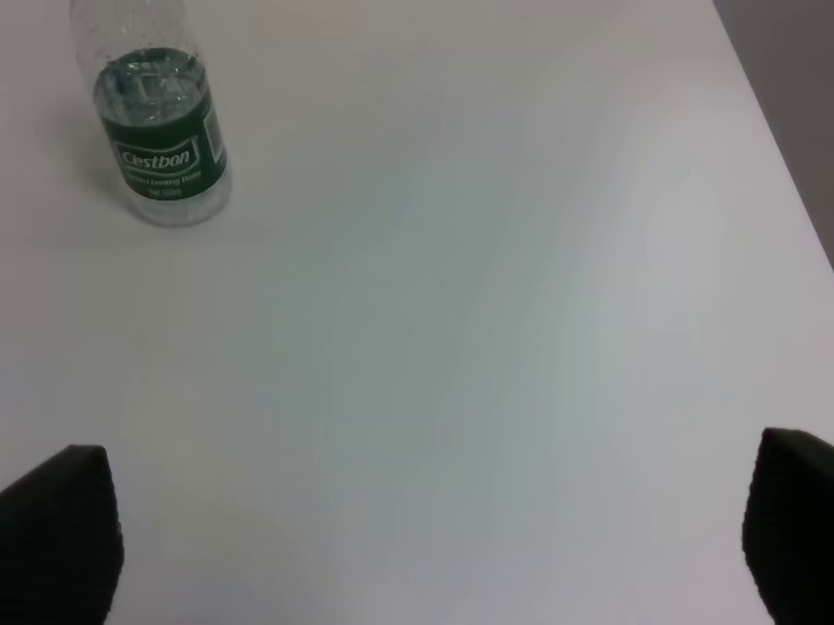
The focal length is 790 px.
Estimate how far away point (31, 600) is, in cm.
9.5
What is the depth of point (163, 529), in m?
0.336
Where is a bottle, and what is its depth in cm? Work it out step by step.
Position in the image: (158, 129)
Edges: (101, 122), (209, 86)
Size in the image = √((209 - 101)² + (122 - 86)²) = 114 px
Physical size ≈ 5.4 cm
Depth = focal length · physical size / size in the image = 790 · 5.4 / 114 = 37.4 cm
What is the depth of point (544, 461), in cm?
37.6
